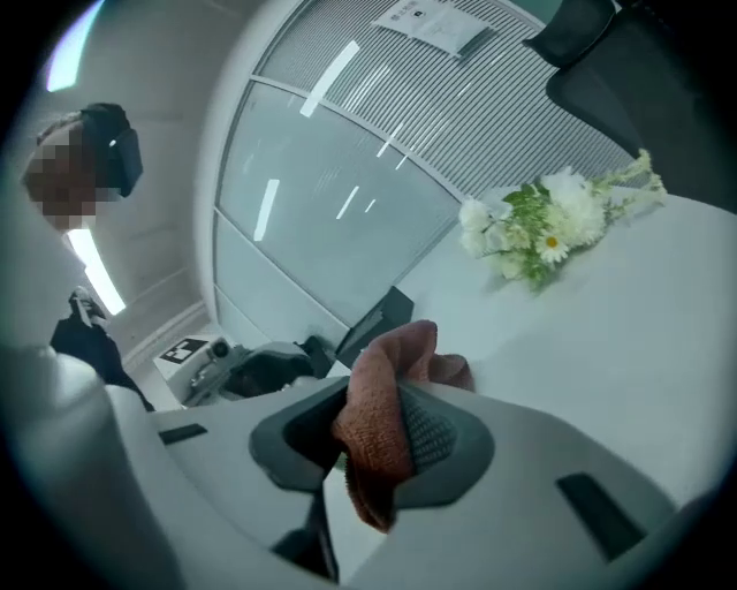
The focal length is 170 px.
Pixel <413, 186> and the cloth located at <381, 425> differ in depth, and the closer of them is the cloth located at <381, 425>.
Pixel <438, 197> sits 71.4 centimetres from the camera.
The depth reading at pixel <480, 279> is 26.9 centimetres.
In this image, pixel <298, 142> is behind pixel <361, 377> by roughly 65.9 centimetres.
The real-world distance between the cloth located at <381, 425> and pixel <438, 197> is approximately 86.8 centimetres.
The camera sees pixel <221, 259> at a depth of 149.5 centimetres.
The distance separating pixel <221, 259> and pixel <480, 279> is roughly 219.4 centimetres.
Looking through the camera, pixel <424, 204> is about 74.9 centimetres away.
